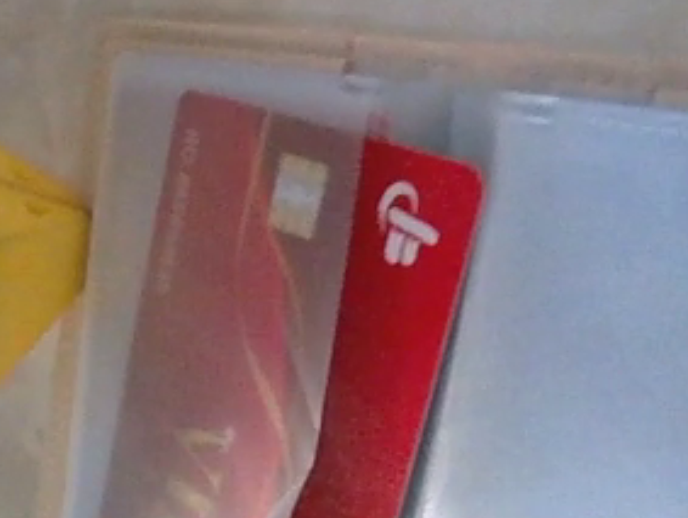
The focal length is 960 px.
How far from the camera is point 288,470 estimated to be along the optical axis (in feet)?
0.470

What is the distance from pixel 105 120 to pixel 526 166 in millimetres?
82

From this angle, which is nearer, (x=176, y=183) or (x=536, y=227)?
(x=536, y=227)

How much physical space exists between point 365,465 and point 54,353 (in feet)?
0.266

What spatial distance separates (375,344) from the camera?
13.3 cm

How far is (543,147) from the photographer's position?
12.8 cm

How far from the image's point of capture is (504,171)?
131 mm

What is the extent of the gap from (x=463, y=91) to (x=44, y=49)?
92mm

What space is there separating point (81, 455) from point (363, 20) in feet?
0.316

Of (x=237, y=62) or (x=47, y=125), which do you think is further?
(x=47, y=125)

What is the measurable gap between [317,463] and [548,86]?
61mm

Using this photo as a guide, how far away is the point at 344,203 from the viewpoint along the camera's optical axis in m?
0.134

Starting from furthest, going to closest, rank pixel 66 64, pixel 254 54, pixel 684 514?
pixel 66 64 > pixel 254 54 > pixel 684 514

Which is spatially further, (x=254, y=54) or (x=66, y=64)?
(x=66, y=64)

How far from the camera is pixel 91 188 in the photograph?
0.178m

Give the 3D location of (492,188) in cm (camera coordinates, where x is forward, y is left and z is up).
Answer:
(13.2, -1.9, 0.9)

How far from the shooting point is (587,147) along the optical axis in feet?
0.410

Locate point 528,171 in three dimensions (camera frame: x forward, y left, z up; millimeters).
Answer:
(129, -23, 11)

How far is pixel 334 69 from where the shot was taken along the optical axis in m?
0.145

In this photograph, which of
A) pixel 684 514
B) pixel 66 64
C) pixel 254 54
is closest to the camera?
pixel 684 514

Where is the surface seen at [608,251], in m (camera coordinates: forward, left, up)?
(0.124, -0.032, 0.001)

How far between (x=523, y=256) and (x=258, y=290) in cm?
3.9

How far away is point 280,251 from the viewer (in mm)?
141
